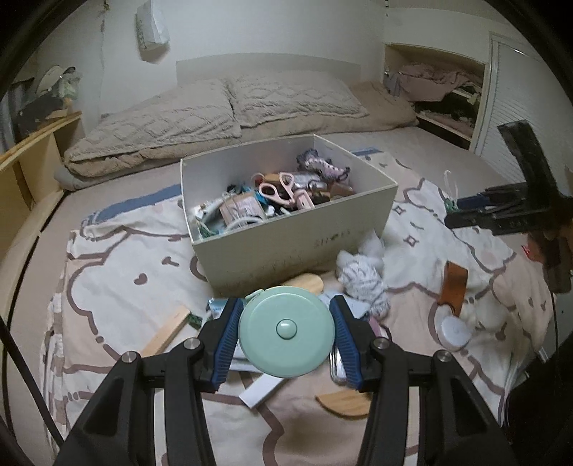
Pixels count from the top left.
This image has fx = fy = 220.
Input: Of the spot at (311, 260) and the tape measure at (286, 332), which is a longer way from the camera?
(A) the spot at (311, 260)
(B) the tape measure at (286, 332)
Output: A
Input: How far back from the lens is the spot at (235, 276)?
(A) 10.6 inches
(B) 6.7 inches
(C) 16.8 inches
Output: A
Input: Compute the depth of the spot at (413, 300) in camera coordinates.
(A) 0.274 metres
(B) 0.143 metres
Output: A
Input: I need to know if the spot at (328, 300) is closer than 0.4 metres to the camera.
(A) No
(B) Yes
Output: B
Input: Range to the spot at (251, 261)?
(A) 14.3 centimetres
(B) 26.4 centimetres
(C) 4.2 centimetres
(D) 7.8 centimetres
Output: B
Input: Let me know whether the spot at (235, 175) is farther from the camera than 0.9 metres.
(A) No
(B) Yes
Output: A
